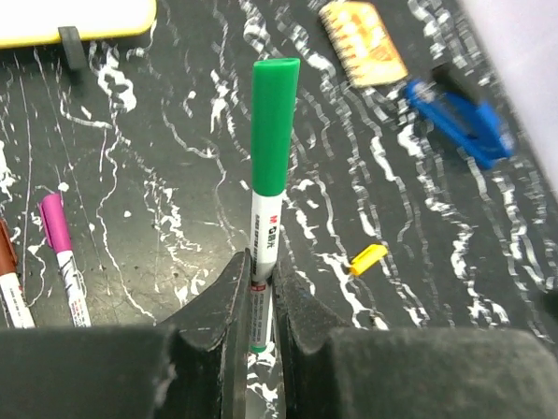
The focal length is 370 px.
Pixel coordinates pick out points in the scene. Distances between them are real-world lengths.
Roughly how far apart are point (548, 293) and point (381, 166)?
27.7cm

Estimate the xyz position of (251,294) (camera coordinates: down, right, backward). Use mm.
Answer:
(34, -11, -145)

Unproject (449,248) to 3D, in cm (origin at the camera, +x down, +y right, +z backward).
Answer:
(4.3, 18.9, -41.2)

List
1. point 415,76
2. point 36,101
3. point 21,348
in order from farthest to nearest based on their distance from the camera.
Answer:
1. point 415,76
2. point 36,101
3. point 21,348

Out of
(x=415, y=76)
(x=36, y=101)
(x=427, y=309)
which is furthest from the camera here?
(x=415, y=76)

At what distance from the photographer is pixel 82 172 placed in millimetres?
272

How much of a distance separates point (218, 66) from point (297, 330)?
32.6 cm

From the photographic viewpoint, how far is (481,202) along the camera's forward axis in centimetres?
45.9

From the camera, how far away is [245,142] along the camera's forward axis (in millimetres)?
340

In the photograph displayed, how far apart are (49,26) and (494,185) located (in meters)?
0.507

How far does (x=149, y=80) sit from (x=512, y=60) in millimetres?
549

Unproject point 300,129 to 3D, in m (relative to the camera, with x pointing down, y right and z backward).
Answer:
(-0.080, 0.021, -0.372)

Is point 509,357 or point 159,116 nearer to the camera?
point 509,357

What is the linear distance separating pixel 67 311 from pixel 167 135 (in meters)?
0.157

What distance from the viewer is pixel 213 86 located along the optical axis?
34.3 centimetres

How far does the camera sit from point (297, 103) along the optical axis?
38.0 cm

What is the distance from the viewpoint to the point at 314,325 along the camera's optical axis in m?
0.080

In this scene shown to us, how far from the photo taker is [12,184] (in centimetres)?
24.9

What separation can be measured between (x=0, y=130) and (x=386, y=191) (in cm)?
34.7

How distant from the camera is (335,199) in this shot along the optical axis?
0.364 m

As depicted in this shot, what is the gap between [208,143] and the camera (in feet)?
1.063
